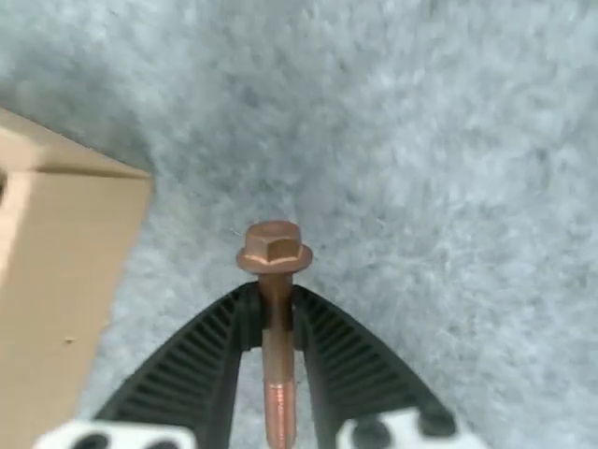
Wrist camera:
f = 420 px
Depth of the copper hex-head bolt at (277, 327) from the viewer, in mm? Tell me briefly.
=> 122 mm, roughly.
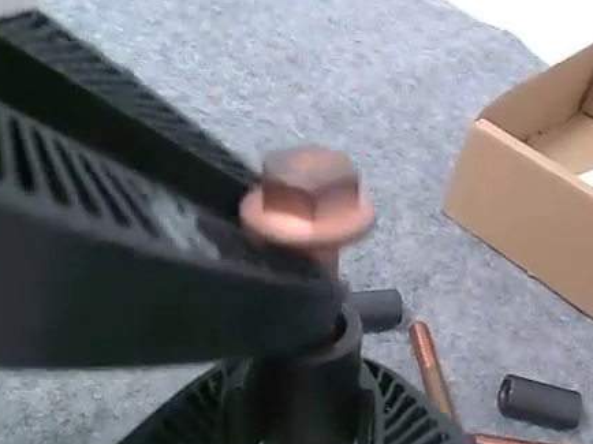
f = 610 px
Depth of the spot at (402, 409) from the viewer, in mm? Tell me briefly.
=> 110 mm, roughly.
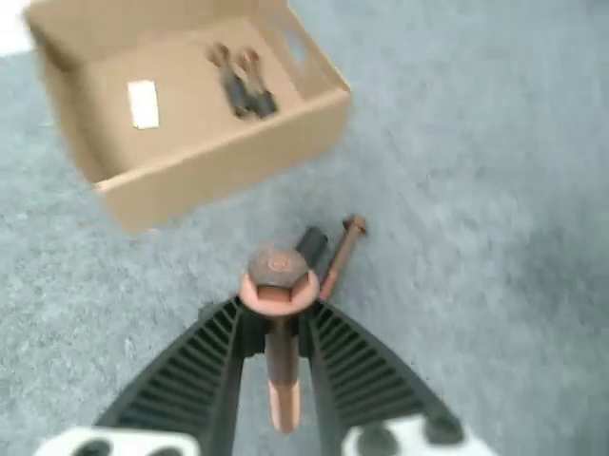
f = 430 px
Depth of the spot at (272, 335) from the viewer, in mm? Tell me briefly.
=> 113 mm, roughly.
